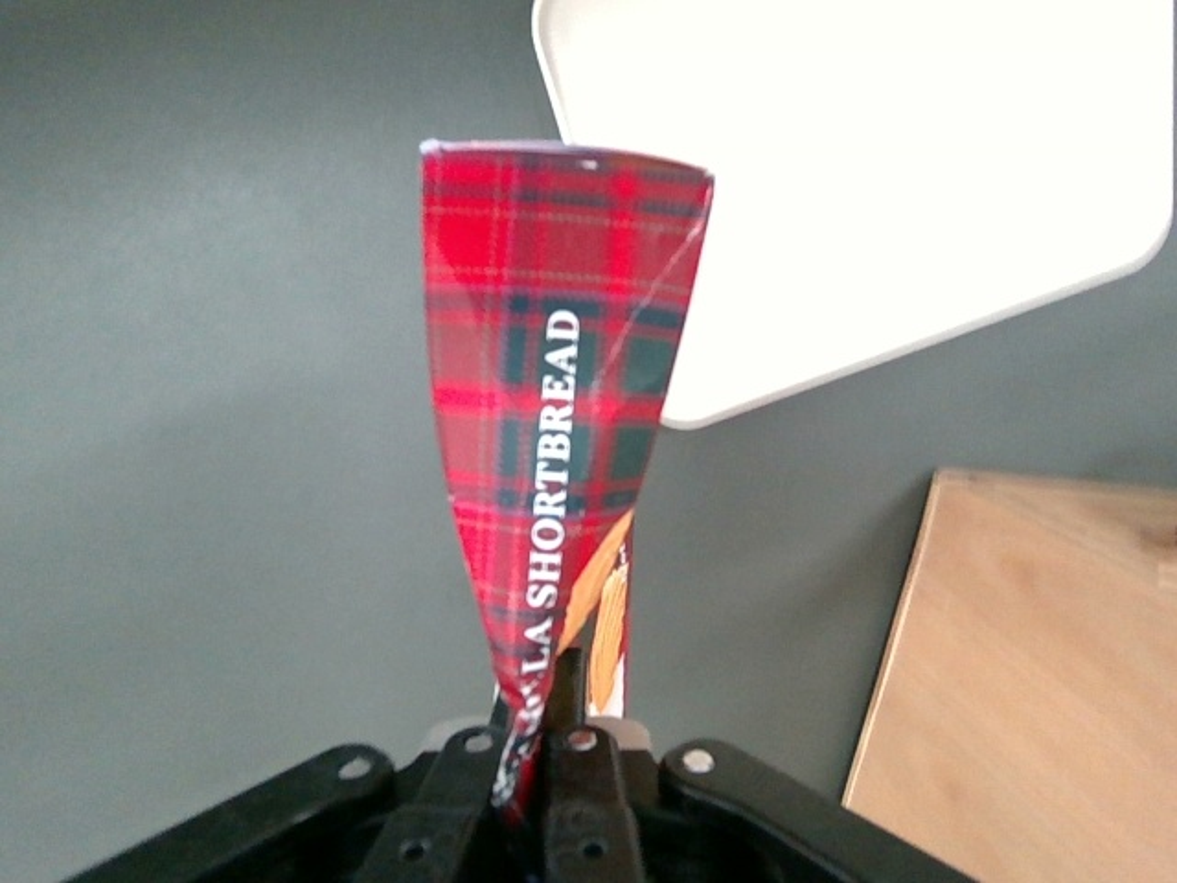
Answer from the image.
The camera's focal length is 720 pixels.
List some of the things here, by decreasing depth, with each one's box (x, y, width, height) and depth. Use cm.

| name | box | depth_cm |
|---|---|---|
| white plastic tray | [533, 0, 640, 429] | 43.9 |
| light wooden box | [844, 471, 333, 412] | 42.3 |

